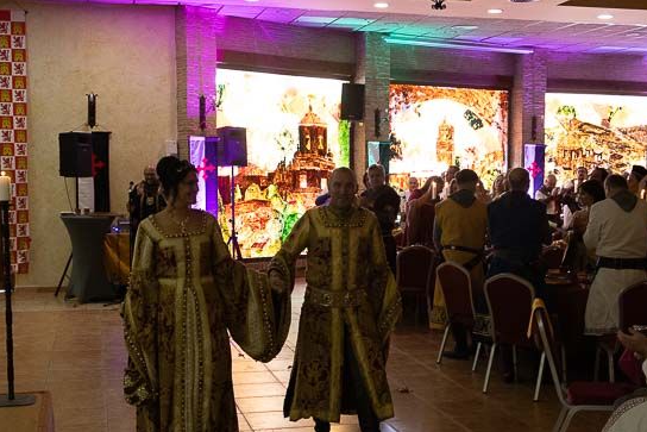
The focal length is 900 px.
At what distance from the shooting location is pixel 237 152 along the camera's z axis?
39.6 feet

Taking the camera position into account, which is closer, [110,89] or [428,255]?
[428,255]

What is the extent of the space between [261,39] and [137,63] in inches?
96.2

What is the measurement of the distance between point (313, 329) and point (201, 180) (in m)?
8.51

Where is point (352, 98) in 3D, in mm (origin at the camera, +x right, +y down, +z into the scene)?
(461, -1823, 14186)

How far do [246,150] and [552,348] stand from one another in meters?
7.94

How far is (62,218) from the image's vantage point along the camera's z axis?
37.0 feet

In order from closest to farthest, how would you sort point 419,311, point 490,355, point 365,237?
point 365,237, point 490,355, point 419,311

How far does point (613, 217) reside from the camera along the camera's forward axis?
651 centimetres

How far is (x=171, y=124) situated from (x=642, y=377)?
30.0 ft

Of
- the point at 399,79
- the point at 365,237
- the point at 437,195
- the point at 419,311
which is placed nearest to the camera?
the point at 365,237

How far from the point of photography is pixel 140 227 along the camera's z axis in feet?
15.7

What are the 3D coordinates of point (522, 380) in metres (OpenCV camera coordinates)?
(1.56, 1.28, 6.94)

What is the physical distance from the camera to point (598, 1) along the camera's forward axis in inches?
484

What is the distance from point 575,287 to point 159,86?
758 centimetres

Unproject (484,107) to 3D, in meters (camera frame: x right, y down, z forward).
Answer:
(3.13, -2.08, 17.55)

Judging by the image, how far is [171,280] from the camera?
4.72m

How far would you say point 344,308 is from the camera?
489 cm

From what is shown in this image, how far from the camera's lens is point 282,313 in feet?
16.1

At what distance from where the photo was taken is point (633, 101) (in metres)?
18.7

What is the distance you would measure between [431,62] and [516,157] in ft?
8.47
